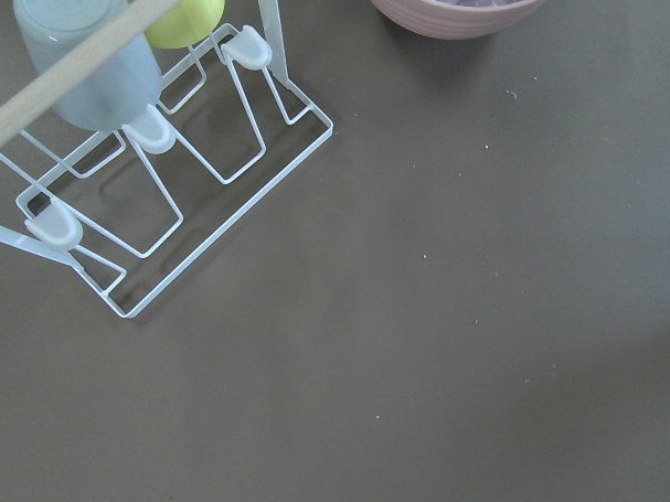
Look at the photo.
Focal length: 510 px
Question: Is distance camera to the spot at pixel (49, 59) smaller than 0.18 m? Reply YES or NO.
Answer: NO.

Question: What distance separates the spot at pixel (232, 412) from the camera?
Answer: Approximately 0.391 m.

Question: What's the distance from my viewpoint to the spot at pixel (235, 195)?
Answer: Approximately 0.421 m.

